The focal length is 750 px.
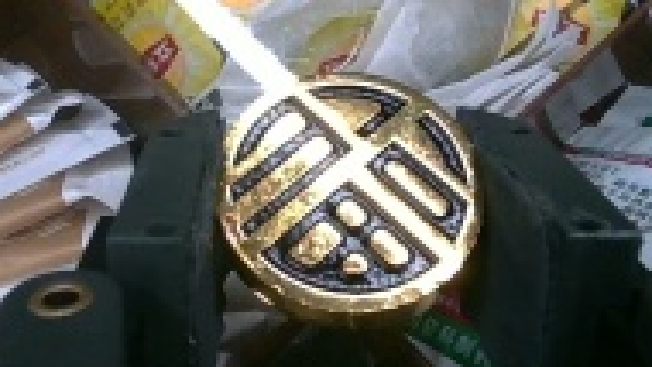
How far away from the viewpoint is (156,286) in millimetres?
71

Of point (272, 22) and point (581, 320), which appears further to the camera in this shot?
point (272, 22)

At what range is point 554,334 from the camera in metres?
0.075

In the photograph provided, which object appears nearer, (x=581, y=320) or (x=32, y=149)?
(x=581, y=320)

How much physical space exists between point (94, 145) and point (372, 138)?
70mm

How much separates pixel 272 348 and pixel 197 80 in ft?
0.204

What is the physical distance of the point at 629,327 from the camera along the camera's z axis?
73mm

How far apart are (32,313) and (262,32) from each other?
0.085 m

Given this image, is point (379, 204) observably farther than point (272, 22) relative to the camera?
No

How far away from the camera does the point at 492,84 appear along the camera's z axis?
140 millimetres

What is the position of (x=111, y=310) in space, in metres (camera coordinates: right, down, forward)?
(-0.019, 0.011, 0.066)

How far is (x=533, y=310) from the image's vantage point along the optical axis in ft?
0.252

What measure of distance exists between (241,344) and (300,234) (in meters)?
0.029

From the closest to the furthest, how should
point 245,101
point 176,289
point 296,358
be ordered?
point 176,289
point 296,358
point 245,101

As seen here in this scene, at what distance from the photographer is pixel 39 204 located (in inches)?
5.21

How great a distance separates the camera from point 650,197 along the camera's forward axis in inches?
5.85

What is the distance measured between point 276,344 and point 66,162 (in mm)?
58

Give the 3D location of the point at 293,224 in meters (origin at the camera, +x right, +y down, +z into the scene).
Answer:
(-0.004, 0.005, 0.087)

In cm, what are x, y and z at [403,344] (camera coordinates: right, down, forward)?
(1.1, 2.3, 11.2)

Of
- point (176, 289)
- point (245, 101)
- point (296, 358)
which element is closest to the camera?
point (176, 289)

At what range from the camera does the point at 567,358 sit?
7.6cm

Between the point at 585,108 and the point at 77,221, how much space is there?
116mm

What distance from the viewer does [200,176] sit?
83mm
